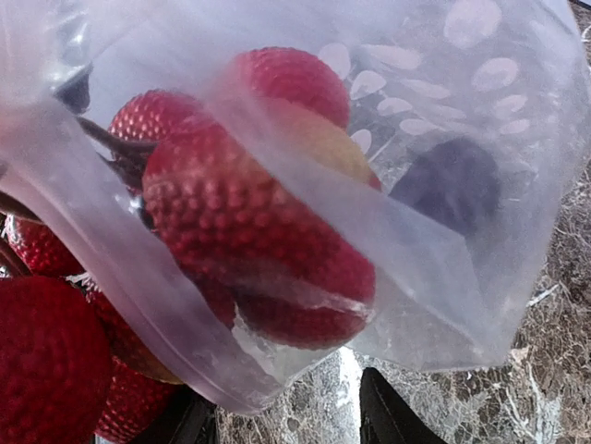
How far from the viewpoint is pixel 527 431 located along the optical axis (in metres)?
0.150

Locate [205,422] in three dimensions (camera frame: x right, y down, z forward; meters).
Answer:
(-0.025, 0.060, 0.081)

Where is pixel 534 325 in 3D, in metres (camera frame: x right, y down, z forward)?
(0.191, 0.079, 0.184)

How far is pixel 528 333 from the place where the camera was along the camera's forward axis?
0.184 m

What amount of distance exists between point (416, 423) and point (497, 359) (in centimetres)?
19.8

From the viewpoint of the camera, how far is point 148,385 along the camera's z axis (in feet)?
0.229

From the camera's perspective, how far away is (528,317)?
0.190m

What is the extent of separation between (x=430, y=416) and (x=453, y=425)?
0.86 inches

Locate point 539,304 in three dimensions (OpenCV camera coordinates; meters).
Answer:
(0.197, 0.064, 0.187)

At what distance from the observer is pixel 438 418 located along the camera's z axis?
0.203 metres

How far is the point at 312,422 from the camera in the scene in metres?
0.276

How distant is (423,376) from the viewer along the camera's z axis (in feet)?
0.751

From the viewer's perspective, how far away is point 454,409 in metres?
0.198

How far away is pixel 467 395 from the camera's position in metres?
0.197
